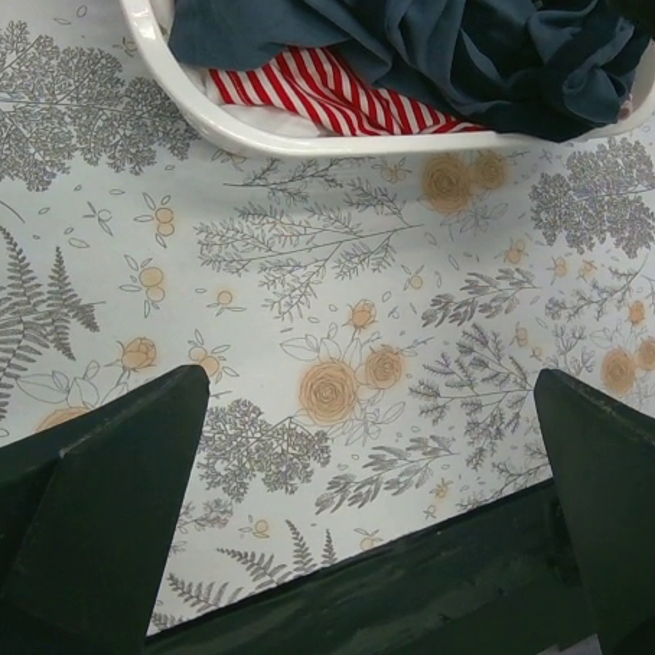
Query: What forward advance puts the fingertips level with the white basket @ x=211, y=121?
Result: 14.7 centimetres along the approach axis.
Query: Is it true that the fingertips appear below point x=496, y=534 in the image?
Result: No.
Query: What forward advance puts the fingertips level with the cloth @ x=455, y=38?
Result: 21.7 centimetres along the approach axis.
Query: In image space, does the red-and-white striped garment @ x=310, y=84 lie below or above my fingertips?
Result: The red-and-white striped garment @ x=310, y=84 appears above the fingertips in the shot.
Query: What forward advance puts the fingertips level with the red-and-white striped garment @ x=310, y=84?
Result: 22.8 centimetres along the approach axis.
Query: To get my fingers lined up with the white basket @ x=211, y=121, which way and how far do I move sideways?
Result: 7.3 centimetres to the left or so.
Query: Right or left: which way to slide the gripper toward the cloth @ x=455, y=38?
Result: Pretty sure it's right.
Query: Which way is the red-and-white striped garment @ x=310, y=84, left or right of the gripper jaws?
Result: It's left for the red-and-white striped garment @ x=310, y=84.
